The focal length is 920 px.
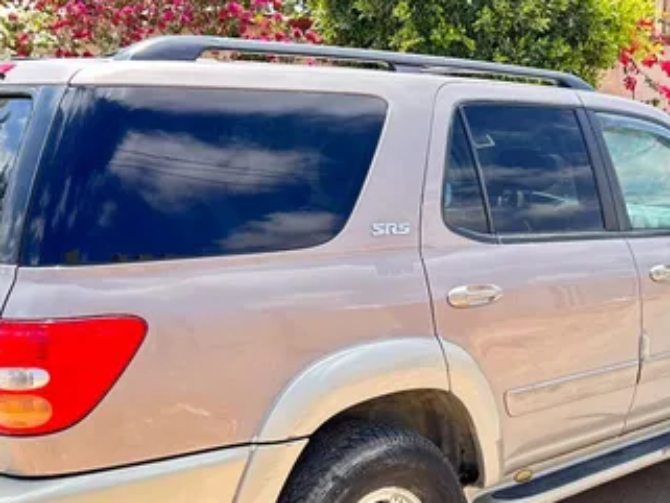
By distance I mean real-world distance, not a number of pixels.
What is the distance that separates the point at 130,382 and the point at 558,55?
6391mm

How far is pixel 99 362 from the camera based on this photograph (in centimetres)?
233

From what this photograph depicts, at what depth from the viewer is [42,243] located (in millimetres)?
2377

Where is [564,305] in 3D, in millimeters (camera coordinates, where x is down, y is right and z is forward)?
(197, 837, 3288)

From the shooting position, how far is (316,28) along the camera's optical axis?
8.16m

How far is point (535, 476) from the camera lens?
342 centimetres

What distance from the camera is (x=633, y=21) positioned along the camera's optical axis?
824 centimetres

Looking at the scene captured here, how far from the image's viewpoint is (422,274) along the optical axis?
2940mm

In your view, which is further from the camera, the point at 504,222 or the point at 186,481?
the point at 504,222

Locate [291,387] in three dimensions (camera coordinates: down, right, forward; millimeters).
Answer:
(384, -122, 2594)

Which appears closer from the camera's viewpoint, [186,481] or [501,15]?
[186,481]

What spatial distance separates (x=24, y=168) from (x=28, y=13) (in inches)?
225

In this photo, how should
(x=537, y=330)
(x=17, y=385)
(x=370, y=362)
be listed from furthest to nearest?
(x=537, y=330) → (x=370, y=362) → (x=17, y=385)

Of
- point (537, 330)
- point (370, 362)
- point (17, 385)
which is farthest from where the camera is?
point (537, 330)

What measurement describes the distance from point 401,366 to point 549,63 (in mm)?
5745

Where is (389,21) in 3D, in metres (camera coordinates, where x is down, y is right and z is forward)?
(-1.91, 0.47, 7.85)

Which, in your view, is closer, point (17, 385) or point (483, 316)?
point (17, 385)

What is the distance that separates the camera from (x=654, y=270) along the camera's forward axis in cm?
365

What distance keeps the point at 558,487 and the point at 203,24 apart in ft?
16.5

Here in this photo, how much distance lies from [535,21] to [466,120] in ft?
16.0

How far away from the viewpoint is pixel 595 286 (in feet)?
11.2

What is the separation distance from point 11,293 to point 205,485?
2.29ft

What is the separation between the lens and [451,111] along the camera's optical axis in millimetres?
3217
